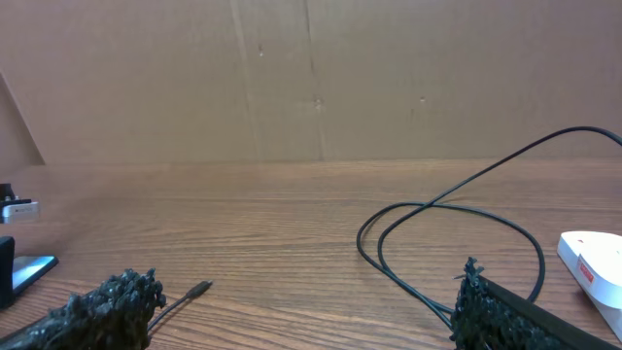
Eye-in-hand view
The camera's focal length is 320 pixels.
Distance from the jaw tips to the white adapter located at x=601, y=285 along the approach axis?
Answer:
Roughly 0.124 metres.
In which lateral direction, left or right, does the white adapter located at x=601, y=285 sit relative to the gripper?
Answer:
It's right for the white adapter located at x=601, y=285.
